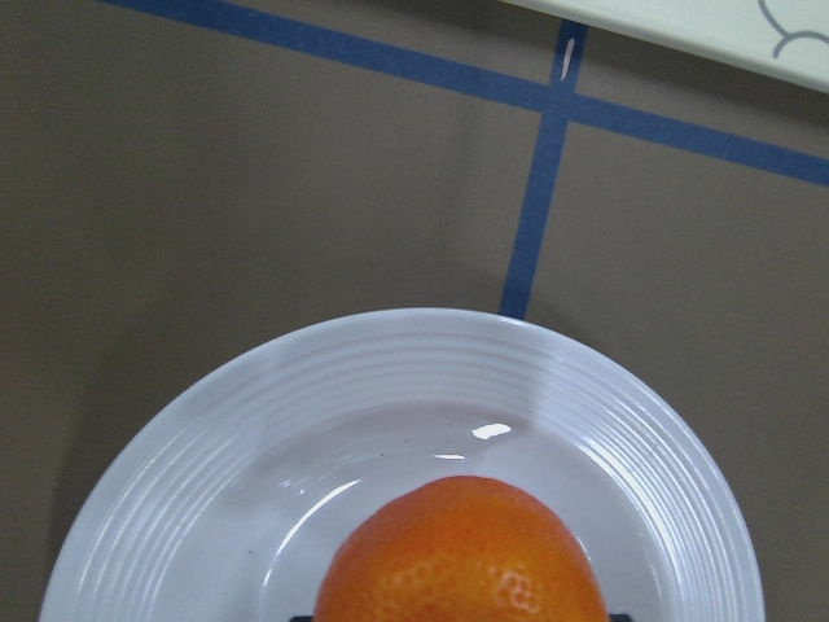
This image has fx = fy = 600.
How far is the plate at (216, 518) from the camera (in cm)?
17.8
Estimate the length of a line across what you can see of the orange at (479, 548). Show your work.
True span ≈ 6.3 cm
Edges: (340, 548), (580, 548)
Span in pixels = 580 − 340 = 240 px
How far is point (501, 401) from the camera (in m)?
0.18
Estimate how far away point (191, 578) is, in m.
0.18
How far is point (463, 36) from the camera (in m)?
0.21
